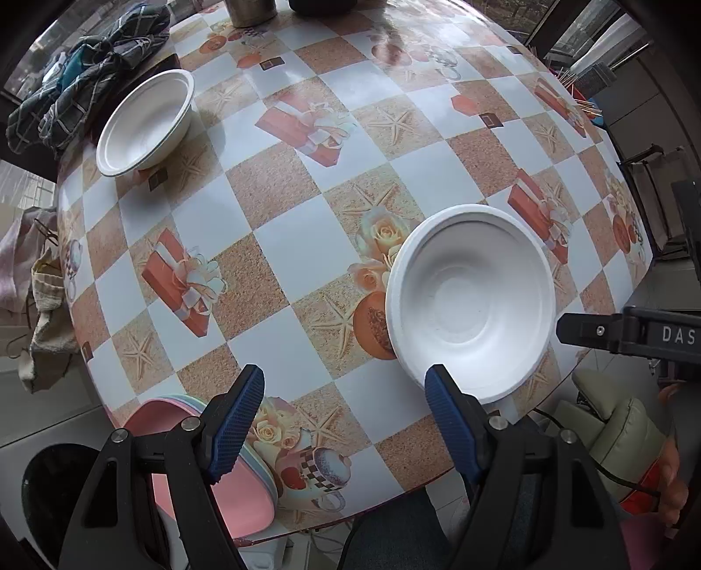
Guess how far the surface at 552,262 is from the lens. (Unit: mm) Leave out the unit.
Answer: 198
Checking: how far is the surface at 308,456 from the surface at 552,262 (mm)? Leave out the unit.
Answer: 280
Report the depth difference of the surface at 308,456 with respect to the surface at 492,491. (Unit: mm) Leave out the unit.
Answer: 149
What's the distance to the surface at 272,76 from the camera position (mm)? Leave out the unit.
Answer: 202
Estimate how far from the lens the surface at 453,432 is. (Unit: mm) Leave out the unit.
Answer: 78
